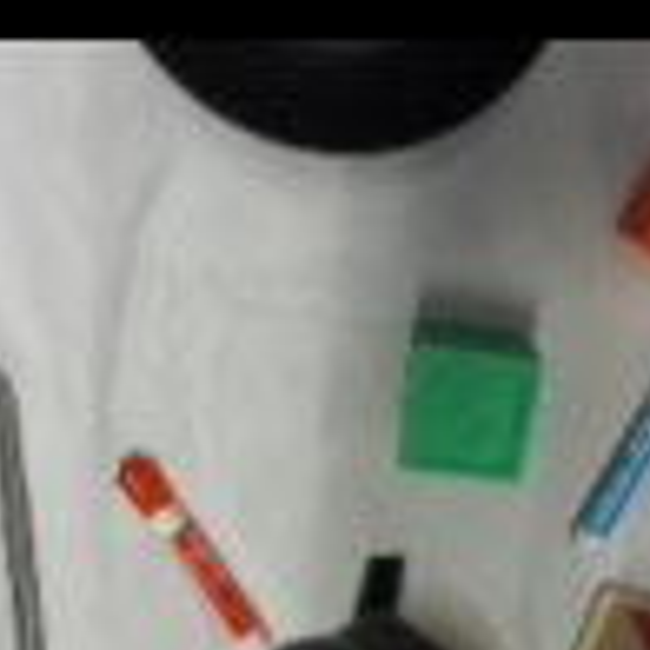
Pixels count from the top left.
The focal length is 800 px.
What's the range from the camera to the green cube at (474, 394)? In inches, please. The depth is 13.2 inches.
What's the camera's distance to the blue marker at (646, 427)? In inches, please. Roughly 14.3 inches.
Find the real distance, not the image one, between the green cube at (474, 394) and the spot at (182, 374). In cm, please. roughly 14.4 centimeters
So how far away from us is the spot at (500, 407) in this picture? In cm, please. The camera is 33.5 centimeters from the spot at (500, 407).
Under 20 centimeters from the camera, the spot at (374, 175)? No.
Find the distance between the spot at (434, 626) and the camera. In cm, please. The camera is 40.8 centimeters from the spot at (434, 626).
